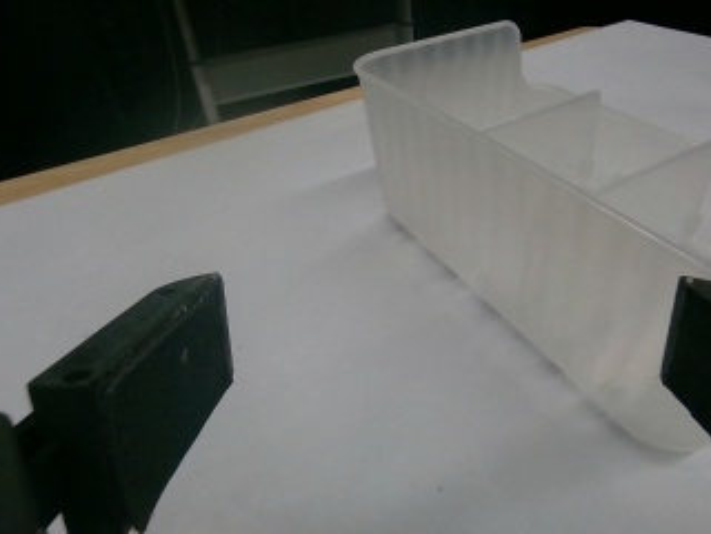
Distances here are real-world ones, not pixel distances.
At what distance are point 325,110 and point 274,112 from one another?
5.9cm

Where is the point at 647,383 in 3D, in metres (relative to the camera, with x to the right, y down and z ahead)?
(0.098, 0.039, 0.153)

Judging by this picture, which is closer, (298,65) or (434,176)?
(434,176)

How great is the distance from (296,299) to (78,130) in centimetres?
165.4

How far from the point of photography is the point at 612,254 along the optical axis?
141 millimetres

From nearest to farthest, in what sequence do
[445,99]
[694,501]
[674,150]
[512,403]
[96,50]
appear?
[694,501]
[512,403]
[674,150]
[445,99]
[96,50]

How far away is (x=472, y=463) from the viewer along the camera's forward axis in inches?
7.04

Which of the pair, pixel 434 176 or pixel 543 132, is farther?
pixel 543 132

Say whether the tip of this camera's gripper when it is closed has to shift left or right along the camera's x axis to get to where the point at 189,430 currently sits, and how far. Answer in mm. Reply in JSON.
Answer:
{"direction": "left", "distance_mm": 46}

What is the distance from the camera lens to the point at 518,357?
0.700 ft

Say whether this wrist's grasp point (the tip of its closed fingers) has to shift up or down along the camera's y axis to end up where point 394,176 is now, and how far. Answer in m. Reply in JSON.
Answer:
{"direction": "up", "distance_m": 0.057}

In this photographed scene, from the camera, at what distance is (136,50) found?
1547 millimetres

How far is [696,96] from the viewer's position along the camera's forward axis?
400mm

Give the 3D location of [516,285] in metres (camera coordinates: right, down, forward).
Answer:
(0.069, 0.008, 0.202)

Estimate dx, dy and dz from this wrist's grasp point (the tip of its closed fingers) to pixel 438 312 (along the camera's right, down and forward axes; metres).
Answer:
(0.022, 0.015, 0.128)

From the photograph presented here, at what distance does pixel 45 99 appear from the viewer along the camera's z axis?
1.558m

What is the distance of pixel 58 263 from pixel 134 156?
0.510 ft

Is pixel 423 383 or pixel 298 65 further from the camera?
pixel 298 65

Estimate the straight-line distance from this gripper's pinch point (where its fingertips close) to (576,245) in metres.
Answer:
0.070

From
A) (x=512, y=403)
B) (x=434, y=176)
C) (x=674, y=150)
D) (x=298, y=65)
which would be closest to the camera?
(x=512, y=403)

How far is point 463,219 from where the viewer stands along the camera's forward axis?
21.8 centimetres

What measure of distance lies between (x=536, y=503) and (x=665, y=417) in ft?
0.176

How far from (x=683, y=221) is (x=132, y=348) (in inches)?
10.56

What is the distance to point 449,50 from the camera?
27.8 cm

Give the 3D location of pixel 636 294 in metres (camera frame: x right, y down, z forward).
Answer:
(0.086, 0.009, 0.139)

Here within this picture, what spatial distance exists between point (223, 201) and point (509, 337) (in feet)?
0.721

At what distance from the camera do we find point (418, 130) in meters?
0.220
